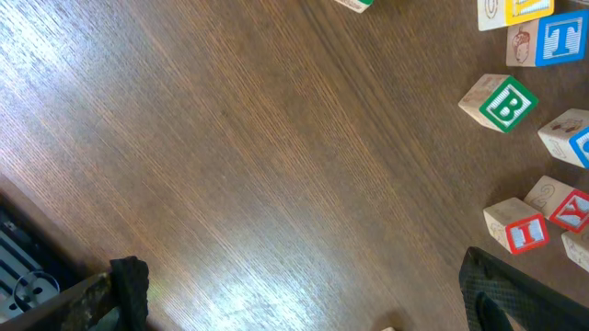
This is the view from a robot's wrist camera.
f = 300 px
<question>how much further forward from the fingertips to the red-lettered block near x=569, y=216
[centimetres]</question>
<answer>~12.5cm</answer>
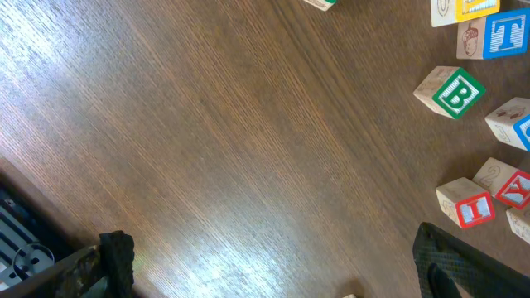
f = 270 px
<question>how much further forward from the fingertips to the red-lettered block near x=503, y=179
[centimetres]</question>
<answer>~13.1cm</answer>
